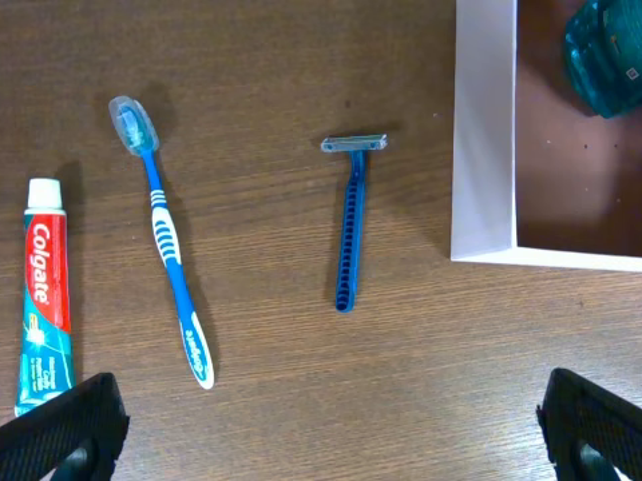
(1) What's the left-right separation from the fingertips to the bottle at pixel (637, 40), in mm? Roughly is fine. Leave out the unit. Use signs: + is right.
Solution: +173
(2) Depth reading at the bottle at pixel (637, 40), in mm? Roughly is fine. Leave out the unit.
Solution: 246
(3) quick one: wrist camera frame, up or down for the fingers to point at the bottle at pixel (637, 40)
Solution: up
